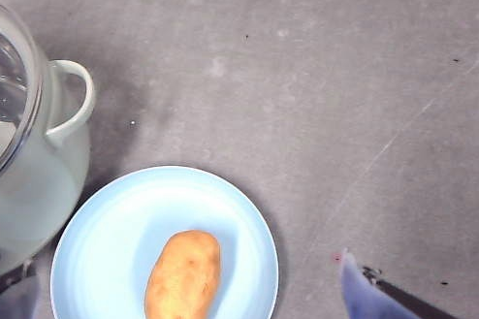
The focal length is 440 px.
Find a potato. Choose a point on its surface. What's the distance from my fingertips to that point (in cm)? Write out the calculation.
Where the fingertips would meet: at (193, 274), depth ≈ 13.4 cm
Potato: at (182, 283), depth ≈ 34.6 cm
Forward = object depth − fingertip depth = 34.6 − 13.4 = 21.2 cm
Right of the fingertips ≈ -0.9 cm
Down from the fingertips ≈ 4.9 cm
Straight-line distance = √(forward² + right² + down²) = √(21.2² + (-0.9)² + 4.9²) = 21.8 cm
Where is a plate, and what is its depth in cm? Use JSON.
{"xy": [111, 243], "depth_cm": 41.7}
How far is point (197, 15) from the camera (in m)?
0.529
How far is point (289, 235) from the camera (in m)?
0.411
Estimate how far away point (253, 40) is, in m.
0.506
